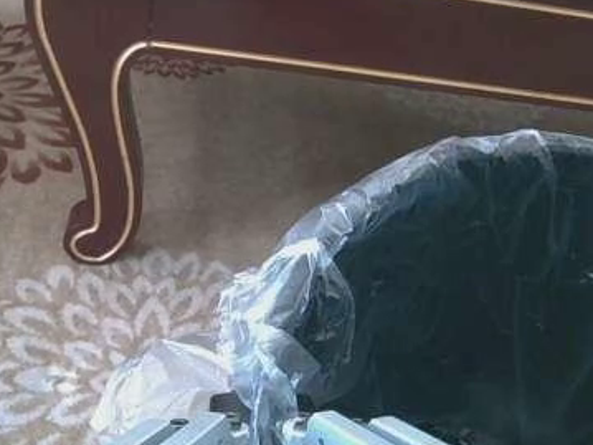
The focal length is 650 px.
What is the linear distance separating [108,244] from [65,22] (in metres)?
0.292

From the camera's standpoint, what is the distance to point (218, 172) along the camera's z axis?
1.049 meters

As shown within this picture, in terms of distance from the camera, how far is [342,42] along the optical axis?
676 mm

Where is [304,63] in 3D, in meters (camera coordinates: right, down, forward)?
(0.007, -0.162, 0.684)

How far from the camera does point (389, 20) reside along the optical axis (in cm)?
66.6

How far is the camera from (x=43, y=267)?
2.643 ft

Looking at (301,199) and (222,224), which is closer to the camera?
(222,224)

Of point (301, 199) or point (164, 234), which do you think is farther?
point (301, 199)

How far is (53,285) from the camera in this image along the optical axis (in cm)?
78.7

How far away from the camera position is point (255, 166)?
3.555 feet

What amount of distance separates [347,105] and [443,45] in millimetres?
627

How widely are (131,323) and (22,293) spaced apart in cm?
14.1

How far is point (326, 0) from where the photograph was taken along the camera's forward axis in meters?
0.645

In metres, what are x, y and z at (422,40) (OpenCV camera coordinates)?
(0.125, -0.183, 0.686)

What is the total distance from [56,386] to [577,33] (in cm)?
65.7

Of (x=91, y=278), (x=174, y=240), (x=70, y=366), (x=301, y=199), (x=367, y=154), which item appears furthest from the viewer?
(x=367, y=154)

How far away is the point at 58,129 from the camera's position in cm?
103.5
